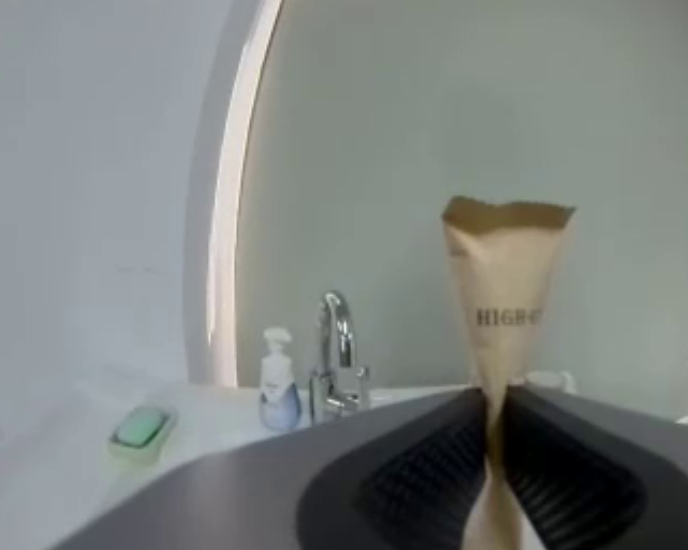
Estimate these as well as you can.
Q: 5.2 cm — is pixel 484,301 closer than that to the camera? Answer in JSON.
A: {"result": false}
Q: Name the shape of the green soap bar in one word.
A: Oval
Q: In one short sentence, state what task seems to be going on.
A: The gripper seems to be moving a brown paper packet at a bathroom sink.
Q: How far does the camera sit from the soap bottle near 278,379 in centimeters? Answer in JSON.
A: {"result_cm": 50.9}
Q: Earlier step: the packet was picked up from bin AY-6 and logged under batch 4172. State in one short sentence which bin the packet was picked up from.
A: The packet was picked up from bin AY-6.
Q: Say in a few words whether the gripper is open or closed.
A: Closed on a packet.
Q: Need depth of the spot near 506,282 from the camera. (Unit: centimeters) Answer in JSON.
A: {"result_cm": 8.9}
